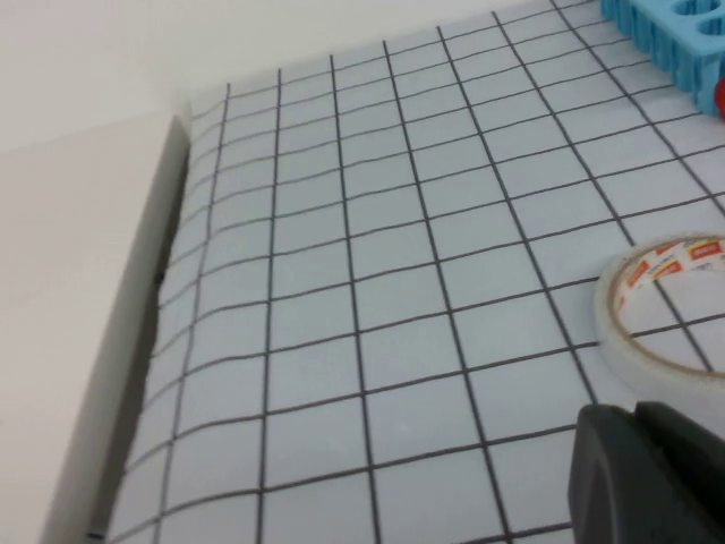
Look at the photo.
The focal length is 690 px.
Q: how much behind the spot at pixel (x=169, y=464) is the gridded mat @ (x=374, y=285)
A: Approx. 2.3 inches
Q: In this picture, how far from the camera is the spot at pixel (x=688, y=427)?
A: Approx. 4.0 inches
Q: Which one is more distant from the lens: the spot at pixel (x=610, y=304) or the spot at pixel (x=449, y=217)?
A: The spot at pixel (x=449, y=217)
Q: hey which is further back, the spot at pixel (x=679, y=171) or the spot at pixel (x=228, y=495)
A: The spot at pixel (x=679, y=171)
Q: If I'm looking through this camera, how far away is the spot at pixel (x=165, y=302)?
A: Approx. 16.5 inches
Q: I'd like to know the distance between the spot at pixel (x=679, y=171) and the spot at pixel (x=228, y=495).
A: Approx. 11.6 inches
